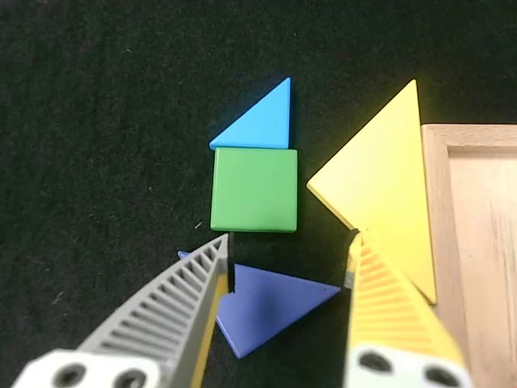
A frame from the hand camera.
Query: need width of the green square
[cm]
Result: 3.5 cm wide.
